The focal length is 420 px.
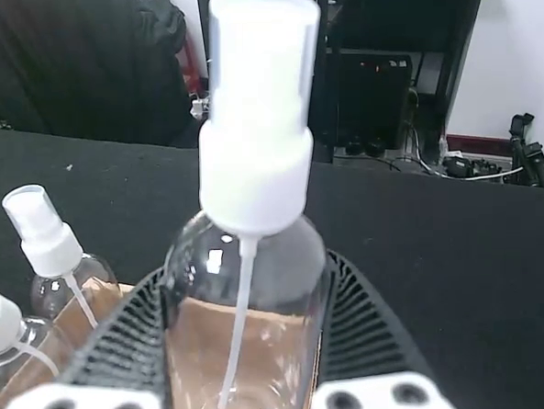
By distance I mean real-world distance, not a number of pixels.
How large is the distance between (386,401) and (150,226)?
0.308m

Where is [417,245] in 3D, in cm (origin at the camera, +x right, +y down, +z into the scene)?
(11.4, 3.2, 32.7)

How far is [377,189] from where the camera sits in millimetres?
377

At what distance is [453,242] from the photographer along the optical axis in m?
0.328

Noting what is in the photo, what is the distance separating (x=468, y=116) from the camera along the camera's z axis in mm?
1566

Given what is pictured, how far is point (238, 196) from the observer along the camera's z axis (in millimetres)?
87

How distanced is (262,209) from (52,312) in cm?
15.6

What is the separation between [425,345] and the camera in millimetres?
268

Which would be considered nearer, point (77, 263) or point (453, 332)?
point (77, 263)

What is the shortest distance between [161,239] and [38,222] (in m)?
0.167

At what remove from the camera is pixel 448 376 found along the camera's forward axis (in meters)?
0.252

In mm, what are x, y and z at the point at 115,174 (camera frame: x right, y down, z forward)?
(-157, -30, 414)

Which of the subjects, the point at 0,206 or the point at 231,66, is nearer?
the point at 231,66

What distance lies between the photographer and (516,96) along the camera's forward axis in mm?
1429

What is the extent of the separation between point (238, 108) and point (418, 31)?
1.511 m

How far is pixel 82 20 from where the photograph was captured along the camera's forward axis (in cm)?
71.6
